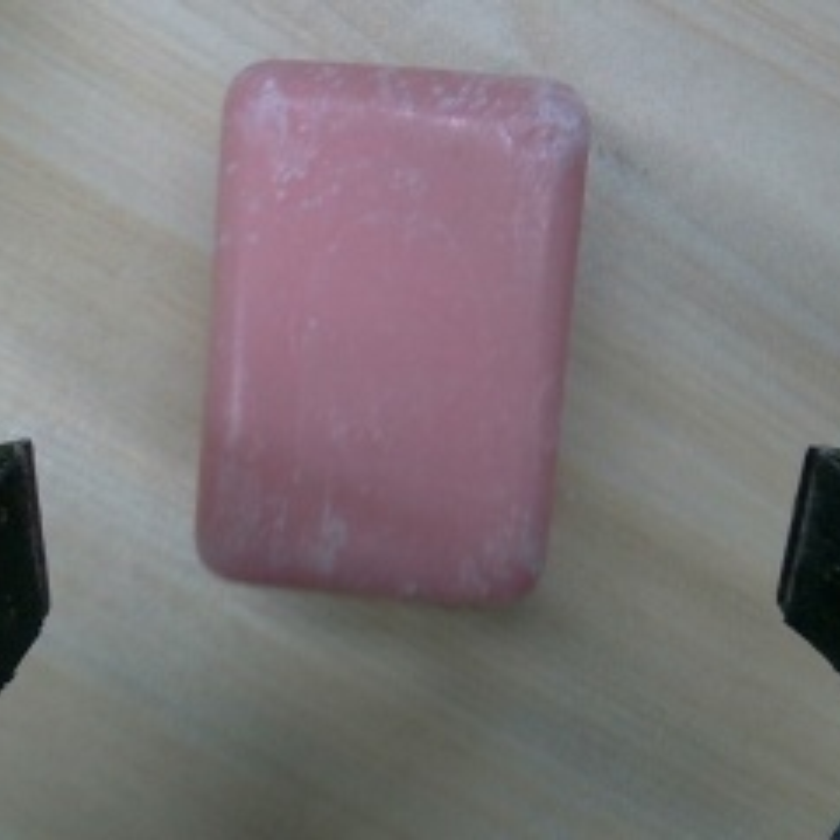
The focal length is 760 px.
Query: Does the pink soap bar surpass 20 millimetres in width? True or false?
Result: true
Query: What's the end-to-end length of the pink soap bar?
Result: 75 millimetres
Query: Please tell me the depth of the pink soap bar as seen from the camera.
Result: 105 millimetres
